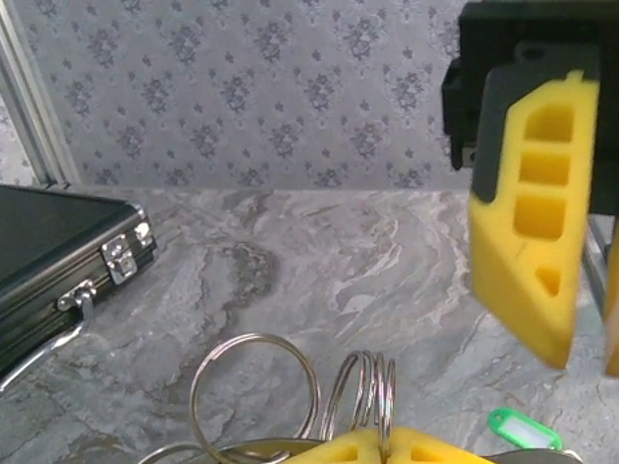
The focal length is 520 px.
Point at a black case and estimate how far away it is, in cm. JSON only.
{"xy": [20, 277], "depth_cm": 39.3}
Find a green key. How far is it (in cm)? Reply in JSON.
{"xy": [522, 428], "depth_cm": 33.4}
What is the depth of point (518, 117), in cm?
12.2
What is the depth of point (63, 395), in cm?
37.9
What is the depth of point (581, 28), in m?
0.132
